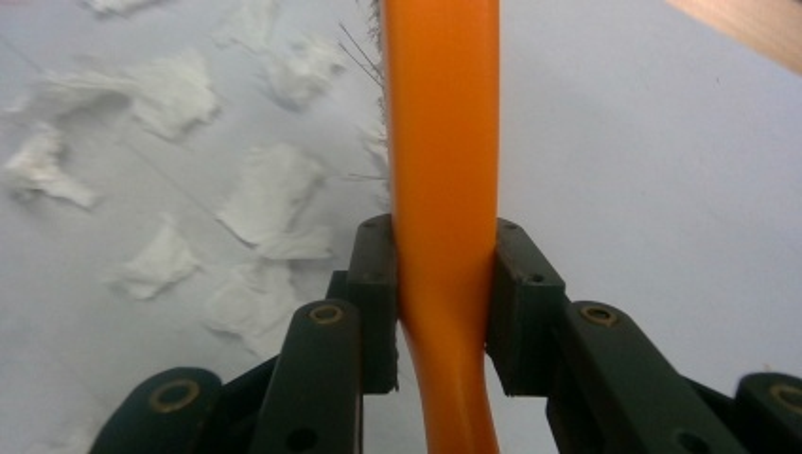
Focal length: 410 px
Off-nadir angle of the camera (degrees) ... 19
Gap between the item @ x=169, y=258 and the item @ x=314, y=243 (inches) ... 1
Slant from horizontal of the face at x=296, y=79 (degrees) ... 1
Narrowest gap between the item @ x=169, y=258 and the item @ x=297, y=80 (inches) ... 3
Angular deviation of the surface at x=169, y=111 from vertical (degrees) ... 88
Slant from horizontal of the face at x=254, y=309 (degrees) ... 9
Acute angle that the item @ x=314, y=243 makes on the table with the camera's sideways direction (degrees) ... 5
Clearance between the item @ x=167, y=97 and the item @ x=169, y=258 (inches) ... 2
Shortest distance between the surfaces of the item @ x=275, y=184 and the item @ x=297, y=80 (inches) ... 1
